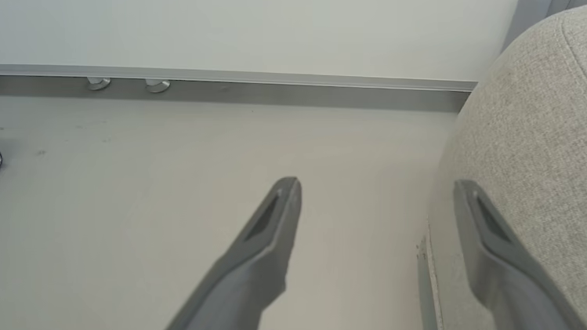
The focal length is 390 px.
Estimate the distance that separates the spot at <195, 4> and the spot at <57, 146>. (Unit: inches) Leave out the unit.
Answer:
12
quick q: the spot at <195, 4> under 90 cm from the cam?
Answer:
Yes.
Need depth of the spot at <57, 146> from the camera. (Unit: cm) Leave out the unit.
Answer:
63
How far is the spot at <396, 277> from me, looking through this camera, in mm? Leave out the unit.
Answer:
440
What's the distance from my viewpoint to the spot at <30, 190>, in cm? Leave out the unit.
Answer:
58
